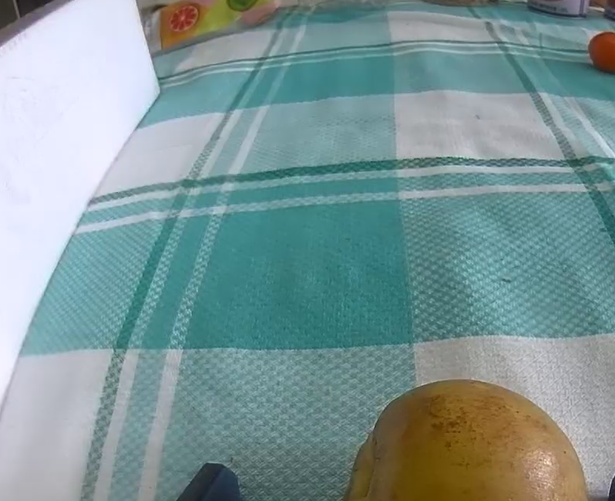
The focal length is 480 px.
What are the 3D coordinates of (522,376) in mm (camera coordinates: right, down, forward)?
(59, 34, 117)

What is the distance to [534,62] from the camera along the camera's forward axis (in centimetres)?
28.4

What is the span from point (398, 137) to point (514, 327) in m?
0.122

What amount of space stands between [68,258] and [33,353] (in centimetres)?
5.3

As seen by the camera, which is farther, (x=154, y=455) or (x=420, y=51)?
(x=420, y=51)

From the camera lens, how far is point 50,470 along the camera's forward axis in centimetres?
12.6

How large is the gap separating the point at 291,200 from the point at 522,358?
11.4 cm

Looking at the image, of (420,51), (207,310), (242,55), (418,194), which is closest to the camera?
(207,310)

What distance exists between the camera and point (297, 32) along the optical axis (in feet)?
1.279

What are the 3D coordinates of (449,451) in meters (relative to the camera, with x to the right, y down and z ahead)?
(0.022, 0.032, 0.068)

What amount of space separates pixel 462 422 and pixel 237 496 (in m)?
0.065

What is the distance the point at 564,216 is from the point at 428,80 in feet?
0.471

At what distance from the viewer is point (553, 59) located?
290 millimetres

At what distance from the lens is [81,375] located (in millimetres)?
151

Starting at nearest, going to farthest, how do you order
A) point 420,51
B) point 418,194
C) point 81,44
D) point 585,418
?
point 585,418
point 418,194
point 81,44
point 420,51

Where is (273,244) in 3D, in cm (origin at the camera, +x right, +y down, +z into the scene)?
(-1.3, -0.2, 17.9)

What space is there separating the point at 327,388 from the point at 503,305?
0.197 feet

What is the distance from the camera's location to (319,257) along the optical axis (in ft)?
0.553

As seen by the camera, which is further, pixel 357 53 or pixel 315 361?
pixel 357 53

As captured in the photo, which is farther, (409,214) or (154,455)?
(409,214)

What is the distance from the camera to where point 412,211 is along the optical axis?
0.587 feet

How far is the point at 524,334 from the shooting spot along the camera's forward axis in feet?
0.421

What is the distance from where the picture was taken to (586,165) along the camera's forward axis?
18.6 cm
